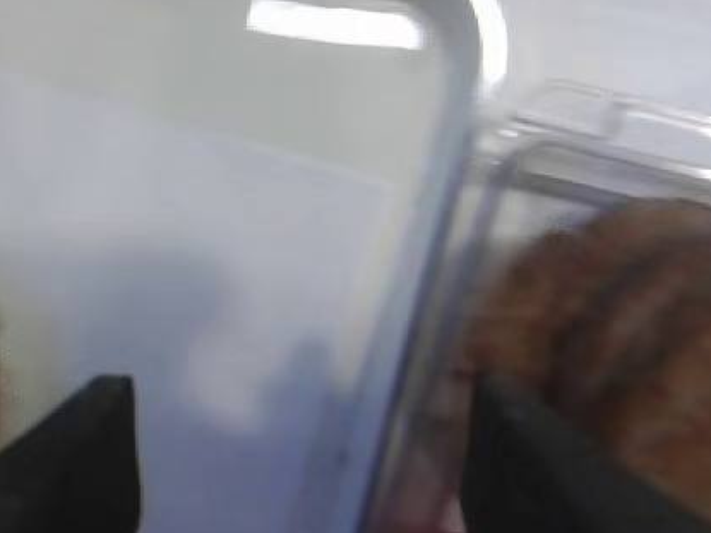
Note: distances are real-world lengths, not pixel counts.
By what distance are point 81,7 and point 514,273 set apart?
0.460ft

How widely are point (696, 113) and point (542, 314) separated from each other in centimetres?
7.2

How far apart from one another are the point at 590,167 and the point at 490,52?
1.54 inches

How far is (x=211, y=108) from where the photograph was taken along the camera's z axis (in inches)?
9.03

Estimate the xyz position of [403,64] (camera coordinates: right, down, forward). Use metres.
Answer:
(0.013, -0.053, 0.223)

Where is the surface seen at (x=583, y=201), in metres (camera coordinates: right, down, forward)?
(0.050, -0.014, 0.189)

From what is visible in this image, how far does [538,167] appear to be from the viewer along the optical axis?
0.18m

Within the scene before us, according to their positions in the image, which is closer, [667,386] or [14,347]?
[667,386]

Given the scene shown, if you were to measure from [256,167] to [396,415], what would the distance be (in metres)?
0.08

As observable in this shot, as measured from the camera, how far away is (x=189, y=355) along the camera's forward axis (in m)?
0.24

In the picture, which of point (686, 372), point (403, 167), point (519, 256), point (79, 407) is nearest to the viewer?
point (79, 407)

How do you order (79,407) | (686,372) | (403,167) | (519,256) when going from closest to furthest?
1. (79,407)
2. (686,372)
3. (519,256)
4. (403,167)

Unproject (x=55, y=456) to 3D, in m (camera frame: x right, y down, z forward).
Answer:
(-0.033, 0.021, 0.089)

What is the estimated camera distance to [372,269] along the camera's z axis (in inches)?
9.02

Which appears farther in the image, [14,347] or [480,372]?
[14,347]

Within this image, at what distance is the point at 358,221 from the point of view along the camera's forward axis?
0.23m

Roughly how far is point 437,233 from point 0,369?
0.14m

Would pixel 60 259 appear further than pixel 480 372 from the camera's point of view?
Yes

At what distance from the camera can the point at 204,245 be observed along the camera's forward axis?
233mm

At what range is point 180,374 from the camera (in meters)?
0.24

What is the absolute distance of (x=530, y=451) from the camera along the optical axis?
0.10 m

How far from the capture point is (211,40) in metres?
0.23
